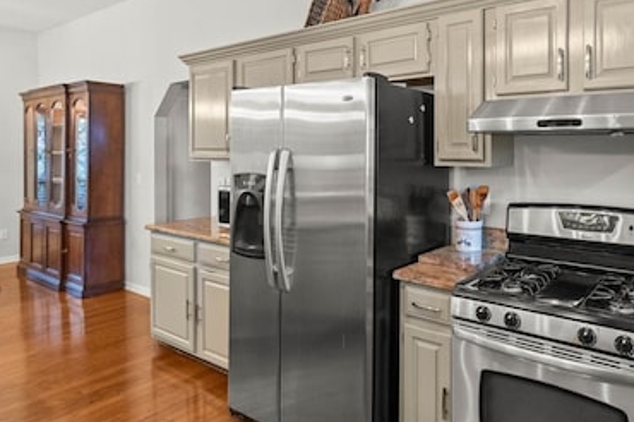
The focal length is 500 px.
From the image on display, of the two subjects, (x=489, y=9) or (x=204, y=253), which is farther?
(x=204, y=253)

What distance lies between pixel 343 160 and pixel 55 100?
4777 mm

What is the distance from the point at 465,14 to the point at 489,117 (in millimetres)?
607

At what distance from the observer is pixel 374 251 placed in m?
2.26

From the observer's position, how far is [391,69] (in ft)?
8.66

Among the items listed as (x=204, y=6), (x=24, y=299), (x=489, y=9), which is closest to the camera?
(x=489, y=9)

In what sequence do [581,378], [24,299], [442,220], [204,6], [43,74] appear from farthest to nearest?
[43,74], [24,299], [204,6], [442,220], [581,378]

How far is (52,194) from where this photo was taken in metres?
6.08

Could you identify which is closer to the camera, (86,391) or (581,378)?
(581,378)

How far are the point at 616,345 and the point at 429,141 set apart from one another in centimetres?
133

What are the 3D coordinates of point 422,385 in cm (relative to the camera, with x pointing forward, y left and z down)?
(227, -49, 78)

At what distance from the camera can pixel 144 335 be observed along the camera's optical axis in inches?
174

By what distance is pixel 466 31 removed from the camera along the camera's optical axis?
7.58ft

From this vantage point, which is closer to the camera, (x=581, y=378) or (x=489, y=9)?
(x=581, y=378)

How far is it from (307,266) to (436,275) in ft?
2.10

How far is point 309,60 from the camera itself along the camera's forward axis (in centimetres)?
309

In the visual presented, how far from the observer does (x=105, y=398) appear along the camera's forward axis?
11.0ft

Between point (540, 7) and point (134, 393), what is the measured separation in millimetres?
3201

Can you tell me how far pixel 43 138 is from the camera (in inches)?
243

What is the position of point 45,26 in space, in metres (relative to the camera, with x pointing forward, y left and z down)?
(6.78, 3.40, -2.38)

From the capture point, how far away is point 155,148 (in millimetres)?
5271

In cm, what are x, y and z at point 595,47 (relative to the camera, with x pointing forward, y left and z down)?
(190, -118, -69)

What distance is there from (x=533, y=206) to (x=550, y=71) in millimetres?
684
